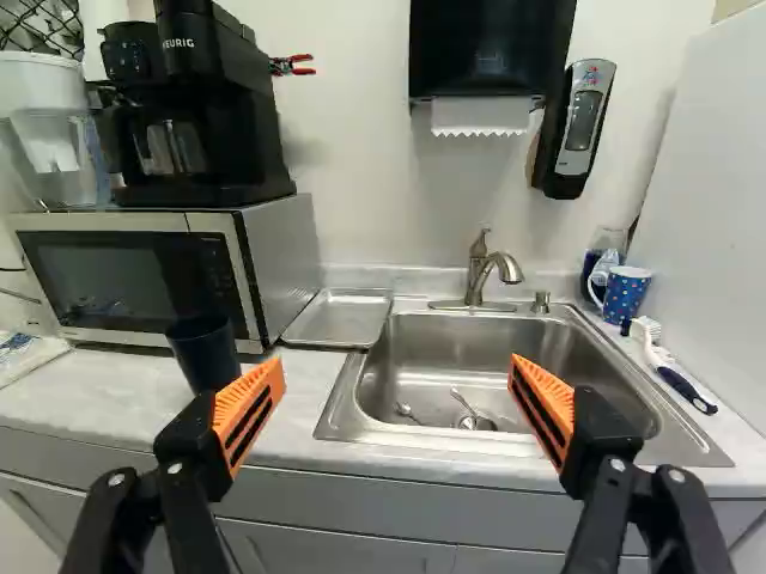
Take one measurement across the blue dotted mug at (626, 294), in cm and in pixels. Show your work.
Real span ≈ 10.7 cm
Edges: (608, 275), (639, 307)
Apparent span = √((639 − 608)² + (307 − 275)²) = 45 px
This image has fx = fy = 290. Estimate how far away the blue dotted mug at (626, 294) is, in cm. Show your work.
Distance = focal length × real span / apparent span = 290 × 10.7 / 45 = 69.0 cm
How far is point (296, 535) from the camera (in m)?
0.509
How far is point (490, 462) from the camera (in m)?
0.411
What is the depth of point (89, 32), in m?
0.517
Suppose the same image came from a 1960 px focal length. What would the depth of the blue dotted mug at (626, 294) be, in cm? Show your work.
Distance = focal length × real span / apparent span = 1960 × 10.7 / 45 = 466.0 cm
